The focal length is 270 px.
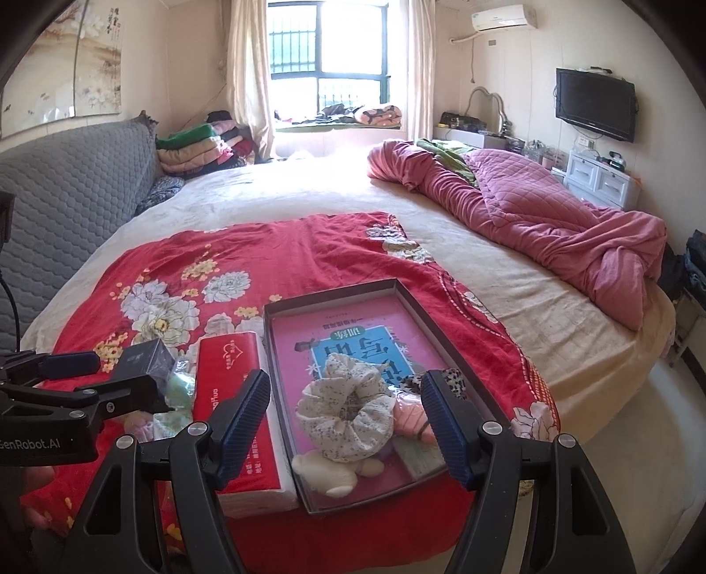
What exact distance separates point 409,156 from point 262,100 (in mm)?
1979

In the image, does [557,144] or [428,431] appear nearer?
[428,431]

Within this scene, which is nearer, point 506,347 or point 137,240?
point 506,347

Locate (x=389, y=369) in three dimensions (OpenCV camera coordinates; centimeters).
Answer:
(5.3, 8.5, 34.0)

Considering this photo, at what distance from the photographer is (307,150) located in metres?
2.56

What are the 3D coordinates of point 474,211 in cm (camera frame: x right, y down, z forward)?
(37.0, -26.7, 70.9)

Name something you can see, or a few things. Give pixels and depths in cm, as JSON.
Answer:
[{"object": "shallow box", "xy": [283, 309], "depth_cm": 41.3}, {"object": "cream plush", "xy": [329, 475], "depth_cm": 19.8}, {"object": "pink pouch", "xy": [411, 417], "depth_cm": 23.6}]

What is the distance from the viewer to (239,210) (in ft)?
2.83

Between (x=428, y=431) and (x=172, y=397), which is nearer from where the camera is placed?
(x=428, y=431)

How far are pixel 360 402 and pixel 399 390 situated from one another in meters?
0.05

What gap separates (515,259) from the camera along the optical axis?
578mm

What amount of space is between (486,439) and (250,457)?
6.90 inches

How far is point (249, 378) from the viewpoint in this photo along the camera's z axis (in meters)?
0.11

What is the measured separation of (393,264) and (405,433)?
0.35 metres

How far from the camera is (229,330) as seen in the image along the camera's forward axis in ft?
1.30

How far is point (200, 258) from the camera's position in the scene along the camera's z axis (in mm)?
587

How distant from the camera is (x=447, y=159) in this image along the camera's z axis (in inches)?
36.87

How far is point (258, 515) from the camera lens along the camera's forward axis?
0.20 m
